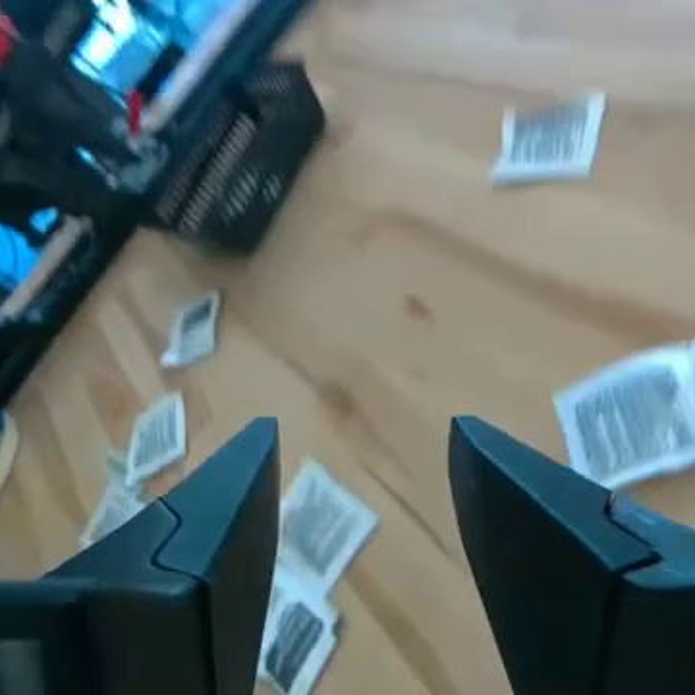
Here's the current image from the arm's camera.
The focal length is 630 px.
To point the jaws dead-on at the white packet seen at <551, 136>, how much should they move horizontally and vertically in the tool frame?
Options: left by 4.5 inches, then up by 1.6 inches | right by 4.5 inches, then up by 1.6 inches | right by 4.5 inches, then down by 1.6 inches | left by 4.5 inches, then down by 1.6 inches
right by 4.5 inches, then up by 1.6 inches
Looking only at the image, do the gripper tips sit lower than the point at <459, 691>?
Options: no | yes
no
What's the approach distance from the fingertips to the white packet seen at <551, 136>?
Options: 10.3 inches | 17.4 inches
10.3 inches
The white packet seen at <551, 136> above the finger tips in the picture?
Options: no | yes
yes
